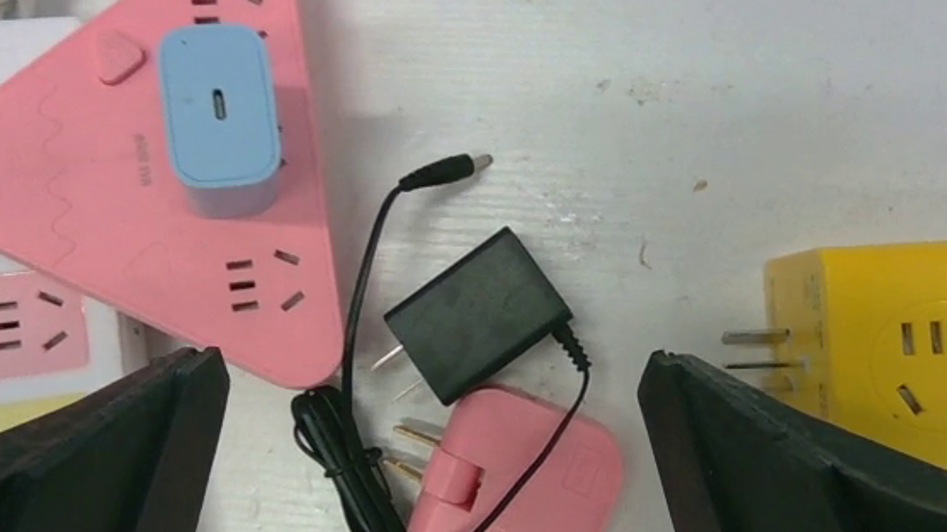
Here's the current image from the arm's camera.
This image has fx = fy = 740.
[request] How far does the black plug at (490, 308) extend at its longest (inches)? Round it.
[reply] Best guess, 2 inches.
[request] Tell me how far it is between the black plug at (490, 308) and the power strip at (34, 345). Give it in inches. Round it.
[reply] The distance is about 6 inches.
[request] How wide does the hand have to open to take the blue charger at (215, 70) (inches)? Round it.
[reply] Best guess: 1 inch.
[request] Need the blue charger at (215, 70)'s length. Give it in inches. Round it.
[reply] 2 inches, roughly.
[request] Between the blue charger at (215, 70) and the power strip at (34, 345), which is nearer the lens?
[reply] That's the blue charger.
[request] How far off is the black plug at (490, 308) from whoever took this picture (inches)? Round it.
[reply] Depth: 9 inches.
